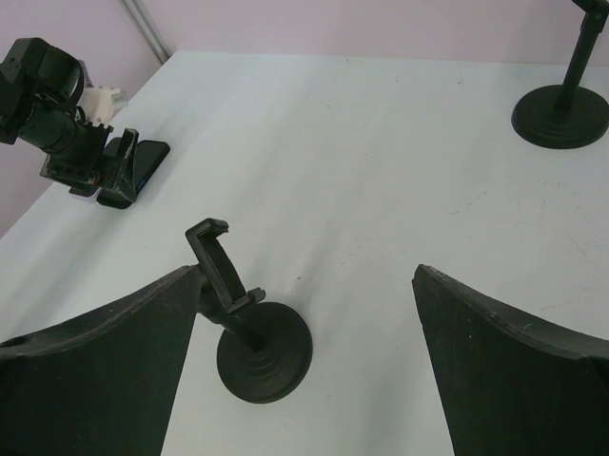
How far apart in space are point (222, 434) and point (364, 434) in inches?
5.95

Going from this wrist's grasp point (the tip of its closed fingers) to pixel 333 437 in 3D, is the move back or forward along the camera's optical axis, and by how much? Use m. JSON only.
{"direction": "forward", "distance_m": 0.212}

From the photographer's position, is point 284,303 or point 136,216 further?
point 136,216

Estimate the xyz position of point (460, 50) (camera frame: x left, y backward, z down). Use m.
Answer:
(-0.249, -0.606, -0.296)

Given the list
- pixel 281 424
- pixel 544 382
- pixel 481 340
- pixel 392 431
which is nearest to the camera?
pixel 544 382

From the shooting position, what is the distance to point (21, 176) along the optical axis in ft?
2.367

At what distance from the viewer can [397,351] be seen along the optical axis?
0.390 metres

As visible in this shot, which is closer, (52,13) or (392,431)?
(392,431)

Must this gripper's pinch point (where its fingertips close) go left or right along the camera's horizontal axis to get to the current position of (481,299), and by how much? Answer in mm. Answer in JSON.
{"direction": "right", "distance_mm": 50}

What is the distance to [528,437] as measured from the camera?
2.92 inches

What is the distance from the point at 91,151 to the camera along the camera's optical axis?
0.533 meters

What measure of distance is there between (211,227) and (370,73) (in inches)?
19.63

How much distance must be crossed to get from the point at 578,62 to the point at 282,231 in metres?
0.414

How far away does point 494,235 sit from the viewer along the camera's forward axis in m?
0.433

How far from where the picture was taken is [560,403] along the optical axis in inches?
2.47

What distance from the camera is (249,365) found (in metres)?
0.411

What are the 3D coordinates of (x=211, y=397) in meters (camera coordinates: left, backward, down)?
(0.109, -0.414, 0.187)

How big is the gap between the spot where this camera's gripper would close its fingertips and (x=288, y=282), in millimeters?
324

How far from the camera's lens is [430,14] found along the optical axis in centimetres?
57.9

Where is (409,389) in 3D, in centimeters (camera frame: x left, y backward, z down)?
(-10.0, -36.7, 15.7)

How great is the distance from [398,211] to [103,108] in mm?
453

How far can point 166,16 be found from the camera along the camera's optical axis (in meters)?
0.824

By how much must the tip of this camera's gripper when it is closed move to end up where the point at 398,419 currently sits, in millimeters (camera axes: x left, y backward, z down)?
(-87, -206, 165)

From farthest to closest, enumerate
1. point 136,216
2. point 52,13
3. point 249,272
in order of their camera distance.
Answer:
point 52,13, point 136,216, point 249,272

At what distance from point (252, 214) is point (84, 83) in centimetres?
29.4

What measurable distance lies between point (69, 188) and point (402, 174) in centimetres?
62.2
